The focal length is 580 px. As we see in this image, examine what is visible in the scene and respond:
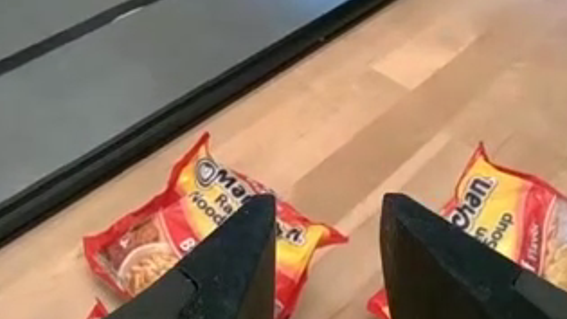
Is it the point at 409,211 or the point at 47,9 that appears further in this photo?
the point at 47,9

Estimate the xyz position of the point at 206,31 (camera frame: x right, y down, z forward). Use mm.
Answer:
(-268, -443, 1984)

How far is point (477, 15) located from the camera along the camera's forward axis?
632 millimetres

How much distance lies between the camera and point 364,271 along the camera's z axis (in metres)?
0.410

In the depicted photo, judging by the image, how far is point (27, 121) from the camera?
164.5 centimetres

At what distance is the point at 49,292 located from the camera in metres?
0.381

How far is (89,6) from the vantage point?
6.685ft

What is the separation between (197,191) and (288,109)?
155 mm

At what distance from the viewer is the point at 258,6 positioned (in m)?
2.106

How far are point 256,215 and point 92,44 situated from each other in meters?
1.949

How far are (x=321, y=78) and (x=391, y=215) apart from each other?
0.452m

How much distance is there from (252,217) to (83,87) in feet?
5.841

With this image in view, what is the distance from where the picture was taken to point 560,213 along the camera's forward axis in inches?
14.67

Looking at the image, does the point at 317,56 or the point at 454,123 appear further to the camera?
the point at 317,56

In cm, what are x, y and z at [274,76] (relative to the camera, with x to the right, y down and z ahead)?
(-0.9, -7.8, 53.9)

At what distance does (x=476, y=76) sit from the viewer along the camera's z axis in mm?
559

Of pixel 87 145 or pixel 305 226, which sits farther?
pixel 87 145

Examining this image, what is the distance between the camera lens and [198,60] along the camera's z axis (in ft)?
6.150

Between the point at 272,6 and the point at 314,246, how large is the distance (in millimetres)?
1854

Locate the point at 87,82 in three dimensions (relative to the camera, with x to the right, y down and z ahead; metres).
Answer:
(-0.606, -0.240, 1.773)

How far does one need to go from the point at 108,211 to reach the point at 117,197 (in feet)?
0.046

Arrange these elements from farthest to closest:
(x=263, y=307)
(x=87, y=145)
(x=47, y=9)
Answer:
(x=47, y=9)
(x=87, y=145)
(x=263, y=307)

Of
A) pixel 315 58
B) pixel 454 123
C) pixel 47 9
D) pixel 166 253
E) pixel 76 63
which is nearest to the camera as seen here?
pixel 166 253
